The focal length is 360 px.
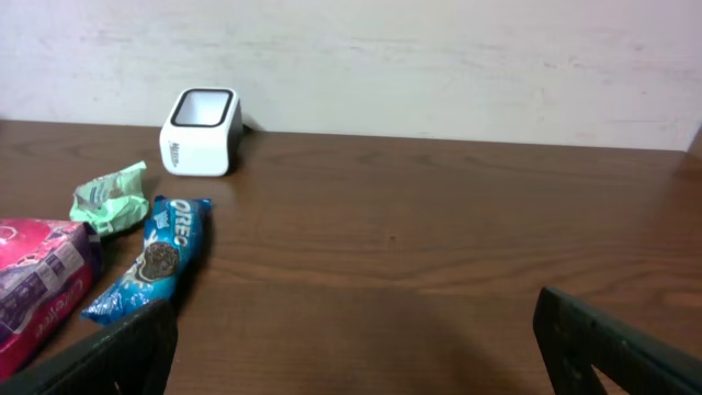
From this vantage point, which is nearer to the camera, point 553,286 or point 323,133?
point 553,286

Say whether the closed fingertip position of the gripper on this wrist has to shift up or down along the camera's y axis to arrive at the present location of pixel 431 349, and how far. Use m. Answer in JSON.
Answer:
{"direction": "down", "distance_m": 0.081}

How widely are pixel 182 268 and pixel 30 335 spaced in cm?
10.5

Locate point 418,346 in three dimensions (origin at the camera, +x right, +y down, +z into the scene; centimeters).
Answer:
(5.4, 11.4, 26.9)

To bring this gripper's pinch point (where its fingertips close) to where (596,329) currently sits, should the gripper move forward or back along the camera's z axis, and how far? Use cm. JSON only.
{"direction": "back", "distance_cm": 2.2}

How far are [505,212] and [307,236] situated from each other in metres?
0.24

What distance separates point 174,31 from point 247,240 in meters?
0.37

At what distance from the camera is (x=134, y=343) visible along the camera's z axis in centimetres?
7.7

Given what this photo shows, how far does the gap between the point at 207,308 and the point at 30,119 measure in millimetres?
596

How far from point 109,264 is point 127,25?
0.39m

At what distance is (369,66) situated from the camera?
54.2cm

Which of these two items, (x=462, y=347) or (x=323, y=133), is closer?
(x=462, y=347)

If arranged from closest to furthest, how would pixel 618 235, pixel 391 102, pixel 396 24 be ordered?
pixel 618 235 → pixel 396 24 → pixel 391 102

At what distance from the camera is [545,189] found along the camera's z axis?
1.550 ft

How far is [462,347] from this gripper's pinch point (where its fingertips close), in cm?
21.1

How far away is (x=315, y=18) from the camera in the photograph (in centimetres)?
51.0

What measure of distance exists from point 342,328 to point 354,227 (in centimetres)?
13.2

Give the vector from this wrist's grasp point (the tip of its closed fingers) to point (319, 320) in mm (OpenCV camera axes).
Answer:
(-22, 66, 192)

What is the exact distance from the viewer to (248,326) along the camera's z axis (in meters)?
0.28

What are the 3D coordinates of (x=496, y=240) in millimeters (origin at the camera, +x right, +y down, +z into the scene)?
(158, 48, 378)

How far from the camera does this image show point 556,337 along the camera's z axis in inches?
3.38

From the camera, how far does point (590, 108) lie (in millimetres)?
558

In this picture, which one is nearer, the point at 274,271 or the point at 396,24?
the point at 274,271

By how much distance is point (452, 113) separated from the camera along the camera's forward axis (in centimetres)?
57.5

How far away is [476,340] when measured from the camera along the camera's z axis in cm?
27.5

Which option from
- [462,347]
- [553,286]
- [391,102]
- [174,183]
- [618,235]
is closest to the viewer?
[462,347]

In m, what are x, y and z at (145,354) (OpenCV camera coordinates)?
(-0.047, 0.037, 0.082)
